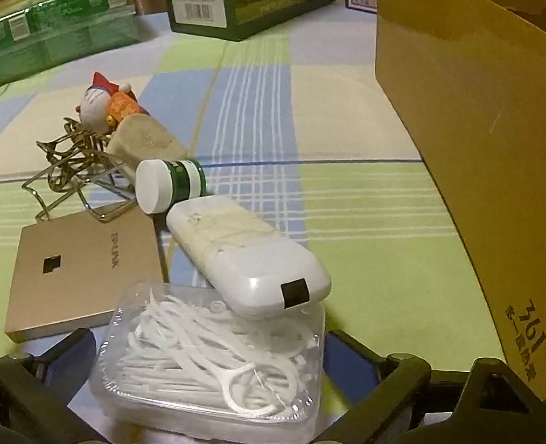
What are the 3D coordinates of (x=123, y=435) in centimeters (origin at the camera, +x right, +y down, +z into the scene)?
(-5.8, 8.7, 13.9)

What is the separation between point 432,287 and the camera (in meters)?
0.20

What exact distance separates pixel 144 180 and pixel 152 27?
0.43 m

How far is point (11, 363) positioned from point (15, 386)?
0.01 m

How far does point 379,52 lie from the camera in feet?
1.14

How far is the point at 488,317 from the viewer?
181 mm

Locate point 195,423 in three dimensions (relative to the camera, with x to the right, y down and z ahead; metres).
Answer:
(-0.027, 0.074, 0.133)

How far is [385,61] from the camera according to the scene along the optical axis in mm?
332

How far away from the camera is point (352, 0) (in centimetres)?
56.5

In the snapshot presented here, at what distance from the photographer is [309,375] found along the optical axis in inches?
5.51

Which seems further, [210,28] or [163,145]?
[210,28]

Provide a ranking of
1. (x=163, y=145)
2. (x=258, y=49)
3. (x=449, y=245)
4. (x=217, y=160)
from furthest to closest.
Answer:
(x=258, y=49), (x=217, y=160), (x=163, y=145), (x=449, y=245)

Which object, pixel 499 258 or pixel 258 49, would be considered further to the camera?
pixel 258 49

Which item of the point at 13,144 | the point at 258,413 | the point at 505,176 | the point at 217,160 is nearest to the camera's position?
the point at 258,413

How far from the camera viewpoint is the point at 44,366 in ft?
0.28

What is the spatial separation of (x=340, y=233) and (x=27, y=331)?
176 millimetres

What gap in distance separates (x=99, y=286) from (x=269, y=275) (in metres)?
0.10

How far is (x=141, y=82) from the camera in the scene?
1.275 ft

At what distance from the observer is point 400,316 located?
0.18m

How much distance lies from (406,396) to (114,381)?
11.2cm

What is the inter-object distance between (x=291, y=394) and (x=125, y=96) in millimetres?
239

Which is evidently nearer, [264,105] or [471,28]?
[471,28]

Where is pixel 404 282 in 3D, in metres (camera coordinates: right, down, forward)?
(0.068, 0.030, 0.200)
